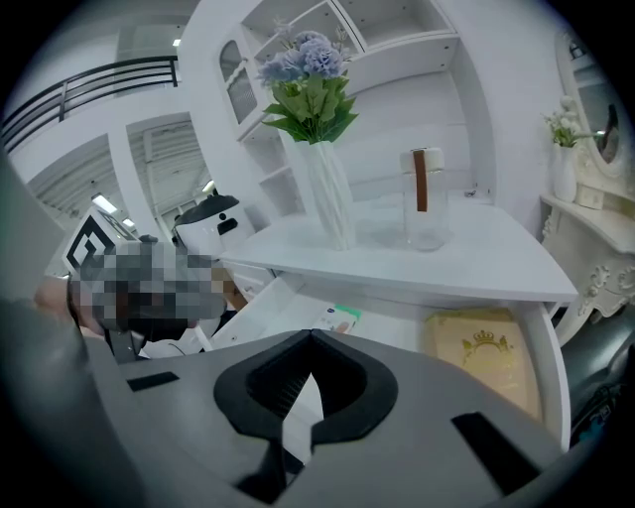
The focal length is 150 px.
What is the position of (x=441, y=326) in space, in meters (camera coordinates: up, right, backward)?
(-0.111, 0.194, -0.178)

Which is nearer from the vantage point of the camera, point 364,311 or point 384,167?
point 364,311

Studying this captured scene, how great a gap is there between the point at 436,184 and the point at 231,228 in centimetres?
115.7

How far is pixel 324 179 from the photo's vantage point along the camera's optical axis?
0.241 m

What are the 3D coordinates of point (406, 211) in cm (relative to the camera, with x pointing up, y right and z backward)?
(7.2, 15.2, -22.3)

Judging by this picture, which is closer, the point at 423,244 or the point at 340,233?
the point at 423,244

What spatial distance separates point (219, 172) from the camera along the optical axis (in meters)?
1.249

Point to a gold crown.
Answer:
(483,338)

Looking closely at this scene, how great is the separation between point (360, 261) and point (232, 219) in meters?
1.058

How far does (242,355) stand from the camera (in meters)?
0.070

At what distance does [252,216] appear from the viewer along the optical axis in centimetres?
132.0

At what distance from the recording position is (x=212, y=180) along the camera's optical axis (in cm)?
140.2

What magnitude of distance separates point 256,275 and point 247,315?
0.545 ft

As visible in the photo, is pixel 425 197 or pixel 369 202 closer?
pixel 425 197

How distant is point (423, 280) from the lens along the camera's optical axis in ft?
0.571

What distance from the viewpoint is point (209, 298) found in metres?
0.140

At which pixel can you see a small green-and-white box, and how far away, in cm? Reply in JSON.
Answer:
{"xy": [334, 318], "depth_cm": 29.2}

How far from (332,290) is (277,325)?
172mm

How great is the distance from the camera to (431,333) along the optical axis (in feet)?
0.605
